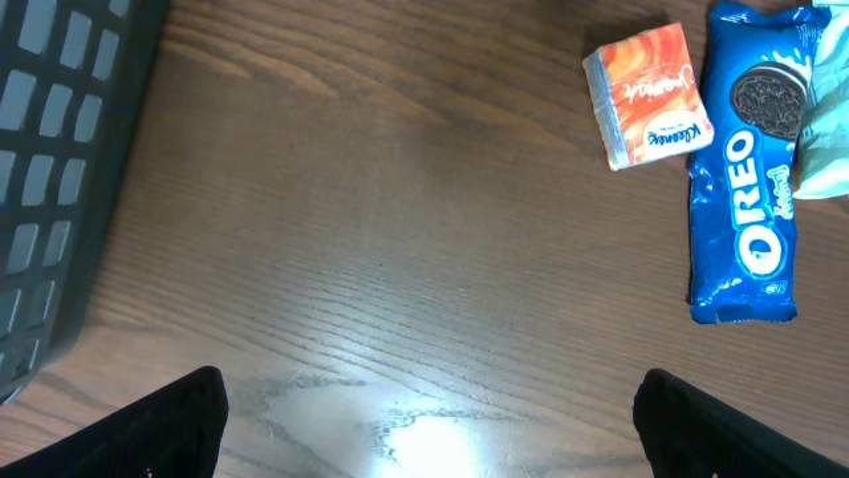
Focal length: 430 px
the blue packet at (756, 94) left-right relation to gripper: right
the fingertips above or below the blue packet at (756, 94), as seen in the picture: below
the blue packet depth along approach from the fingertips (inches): 7.2
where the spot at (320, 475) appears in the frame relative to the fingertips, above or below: below
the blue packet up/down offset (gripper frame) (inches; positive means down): -1.6
